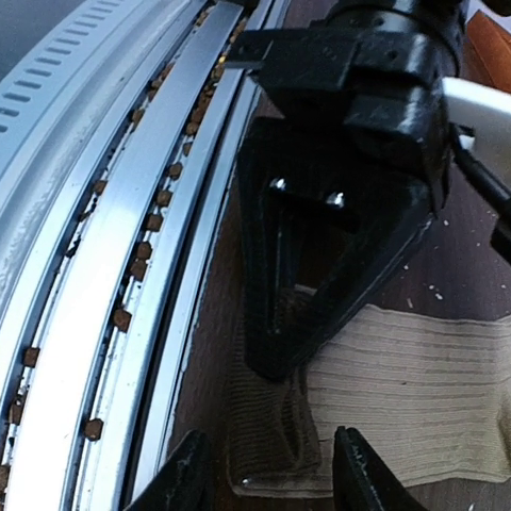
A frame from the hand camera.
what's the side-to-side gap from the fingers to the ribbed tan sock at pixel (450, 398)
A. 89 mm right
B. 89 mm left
A. 89 mm right
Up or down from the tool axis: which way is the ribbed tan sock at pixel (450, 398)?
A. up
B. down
B. down
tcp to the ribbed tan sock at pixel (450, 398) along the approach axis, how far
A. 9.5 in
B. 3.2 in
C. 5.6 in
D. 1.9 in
D. 1.9 in
